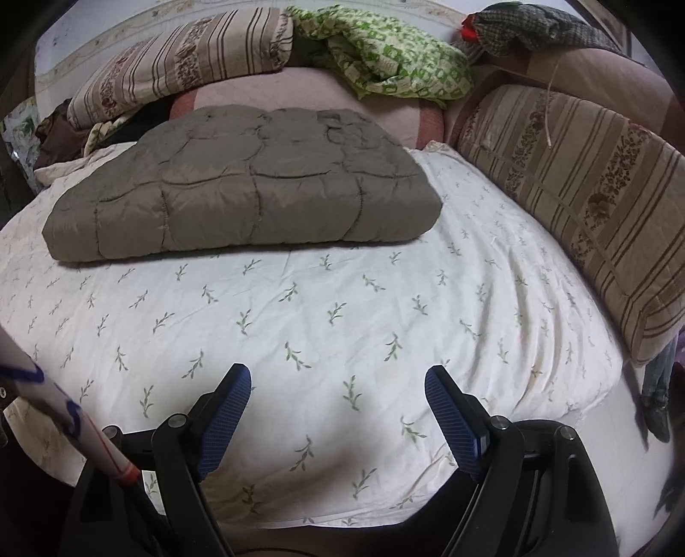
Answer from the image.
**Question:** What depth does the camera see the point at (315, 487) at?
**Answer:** Approximately 14.1 cm.

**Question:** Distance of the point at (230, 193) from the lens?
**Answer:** Somewhere near 21.6 cm.

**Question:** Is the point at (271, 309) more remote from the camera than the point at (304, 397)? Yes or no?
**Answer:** yes

